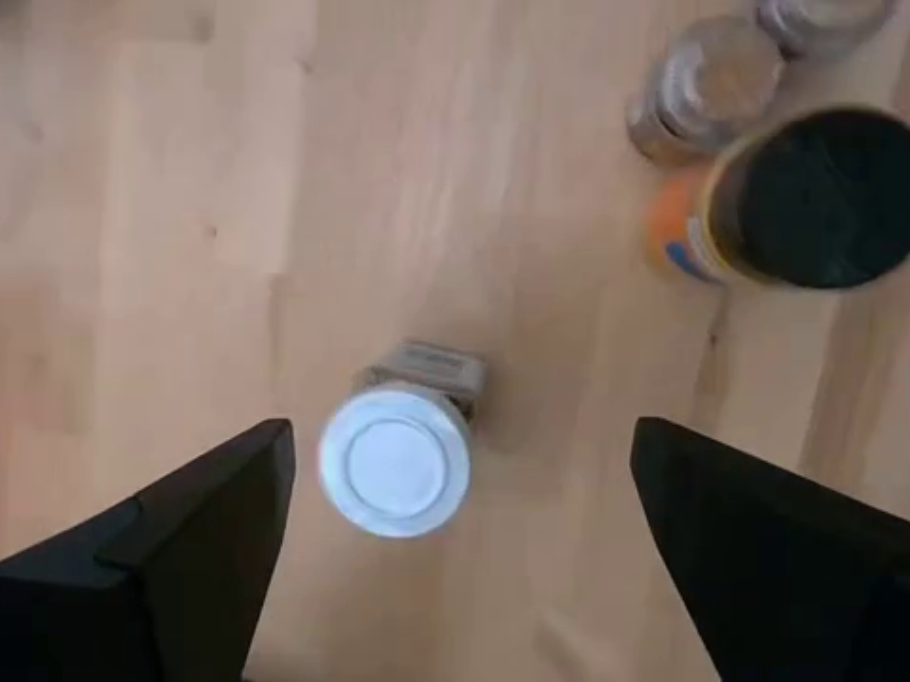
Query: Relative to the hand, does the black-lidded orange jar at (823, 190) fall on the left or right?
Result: Relative to my fingers, the black-lidded orange jar at (823, 190) is on my right.
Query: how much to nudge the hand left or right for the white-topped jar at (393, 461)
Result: The lateral move that lines the hand up with the white-topped jar at (393, 461) is 1.3 cm left.
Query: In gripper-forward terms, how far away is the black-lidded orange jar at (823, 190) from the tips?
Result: To be level with the black-lidded orange jar at (823, 190), the gripper must still advance 5.4 cm.
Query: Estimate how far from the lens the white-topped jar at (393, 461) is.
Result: By my estimate, the white-topped jar at (393, 461) is 17.7 cm from the camera.
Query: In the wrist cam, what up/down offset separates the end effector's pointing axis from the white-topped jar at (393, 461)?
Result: To line the gripper up with the white-topped jar at (393, 461) in its own frame, it must move 3.6 cm down.
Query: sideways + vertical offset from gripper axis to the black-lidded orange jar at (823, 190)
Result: The in-plane displacement from the gripper axis to the black-lidded orange jar at (823, 190) amounts to 9.1 cm right and 4.1 cm up.
